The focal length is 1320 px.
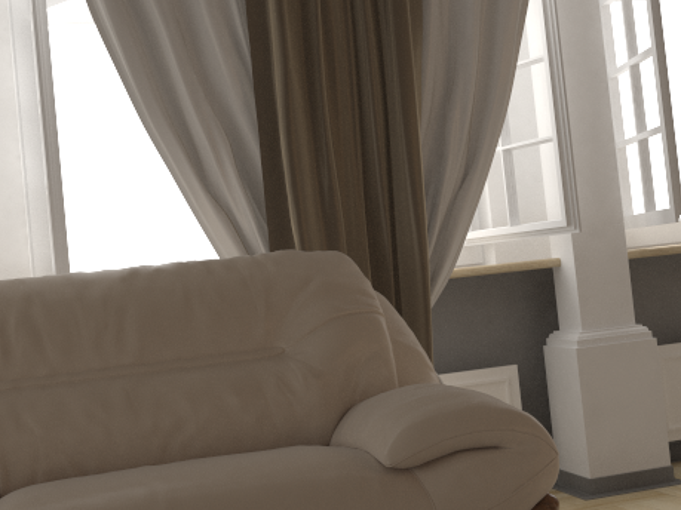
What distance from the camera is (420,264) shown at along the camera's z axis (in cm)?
382

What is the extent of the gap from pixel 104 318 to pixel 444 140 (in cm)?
137

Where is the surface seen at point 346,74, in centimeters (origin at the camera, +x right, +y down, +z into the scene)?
(2, -53, 387)

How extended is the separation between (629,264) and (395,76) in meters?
1.49

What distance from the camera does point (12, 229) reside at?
4395mm

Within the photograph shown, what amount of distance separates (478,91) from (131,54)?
106cm

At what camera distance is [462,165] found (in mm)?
4004

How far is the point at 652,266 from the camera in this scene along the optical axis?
4892 mm

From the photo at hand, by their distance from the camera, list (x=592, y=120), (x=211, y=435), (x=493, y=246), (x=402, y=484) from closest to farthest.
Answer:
(x=402, y=484) → (x=211, y=435) → (x=592, y=120) → (x=493, y=246)

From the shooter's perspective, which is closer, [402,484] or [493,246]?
[402,484]

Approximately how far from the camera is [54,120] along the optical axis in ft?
12.8

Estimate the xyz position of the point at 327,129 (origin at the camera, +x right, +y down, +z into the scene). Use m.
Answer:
(-0.04, -0.36, 3.78)

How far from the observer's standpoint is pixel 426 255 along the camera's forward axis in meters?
3.82

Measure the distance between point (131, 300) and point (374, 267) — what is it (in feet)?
3.36

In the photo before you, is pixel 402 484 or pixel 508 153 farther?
pixel 508 153

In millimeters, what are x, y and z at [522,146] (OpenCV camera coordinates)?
(623, -372, 4449)

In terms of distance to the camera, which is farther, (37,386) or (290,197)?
(290,197)

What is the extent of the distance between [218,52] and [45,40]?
0.51 meters

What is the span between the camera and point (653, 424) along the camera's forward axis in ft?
14.5

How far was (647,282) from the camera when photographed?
4.88 meters

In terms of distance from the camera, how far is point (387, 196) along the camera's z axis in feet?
12.8

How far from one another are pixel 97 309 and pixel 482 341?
2023 mm

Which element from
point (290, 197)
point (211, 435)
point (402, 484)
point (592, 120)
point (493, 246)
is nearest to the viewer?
point (402, 484)
